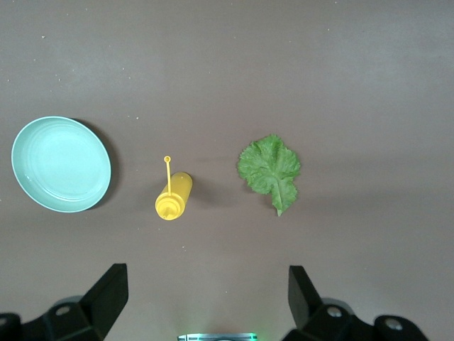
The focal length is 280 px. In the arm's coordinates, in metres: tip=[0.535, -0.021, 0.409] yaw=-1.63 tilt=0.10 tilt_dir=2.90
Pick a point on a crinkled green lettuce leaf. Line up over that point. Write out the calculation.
Crinkled green lettuce leaf: at (270, 170)
Spot straight below the gripper: (225, 157)
Gap right in the picture ~ 0.091 m
Gap up in the picture ~ -0.026 m
Picture right, in the arm's axes = (cos(yaw), sin(yaw)) = (cos(-1.63), sin(-1.63)) = (-0.059, -0.998)
Picture up, in the arm's axes = (-sin(yaw), cos(yaw)) = (0.998, -0.059)
Move = gap right * picture right + gap up * picture up = 0.091 * (-0.059, -0.998) + (-0.026) * (0.998, -0.059) = (-0.031, -0.089) m
Goal = tip + move = (0.535, -0.021) + (-0.031, -0.089) = (0.504, -0.110) m
Length of the move = sqrt((-0.031)**2 + (-0.089)**2) = 0.094 m
Lined up before the move (within 0.02 m)? 0.094 >= 0.02, so no
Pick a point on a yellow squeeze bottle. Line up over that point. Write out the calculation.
Yellow squeeze bottle: at (173, 196)
Spot straight below the gripper: (225, 157)
Gap right in the picture ~ -0.080 m
Gap up in the picture ~ -0.041 m
Picture right, in the arm's axes = (cos(yaw), sin(yaw)) = (cos(-1.63), sin(-1.63)) = (-0.059, -0.998)
Picture up, in the arm's axes = (-sin(yaw), cos(yaw)) = (0.998, -0.059)
Move = gap right * picture right + gap up * picture up = -0.080 * (-0.059, -0.998) + (-0.041) * (0.998, -0.059) = (-0.036, 0.082) m
Goal = tip + move = (0.535, -0.021) + (-0.036, 0.082) = (0.499, 0.061) m
Length of the move = sqrt((-0.036)**2 + 0.082**2) = 0.090 m
Lined up before the move (within 0.02 m)? 0.090 >= 0.02, so no
